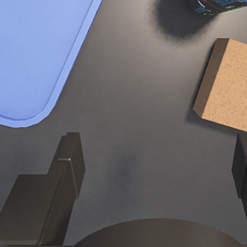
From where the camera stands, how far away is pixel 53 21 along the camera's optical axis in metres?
0.340

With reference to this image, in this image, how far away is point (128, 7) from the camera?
0.339m

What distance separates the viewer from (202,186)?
388 mm

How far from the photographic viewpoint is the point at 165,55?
0.351 metres

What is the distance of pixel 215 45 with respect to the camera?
0.343 m

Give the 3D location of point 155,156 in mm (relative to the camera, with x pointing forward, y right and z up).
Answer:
(378, 36, -37)

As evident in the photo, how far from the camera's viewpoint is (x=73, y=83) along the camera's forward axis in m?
0.358

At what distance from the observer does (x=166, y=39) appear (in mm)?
347

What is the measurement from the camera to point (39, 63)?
351 mm

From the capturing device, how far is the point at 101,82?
358mm

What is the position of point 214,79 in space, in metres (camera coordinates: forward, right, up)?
(0.315, 0.086, 0.042)

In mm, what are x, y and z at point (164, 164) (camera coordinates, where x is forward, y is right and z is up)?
(381, 47, -46)
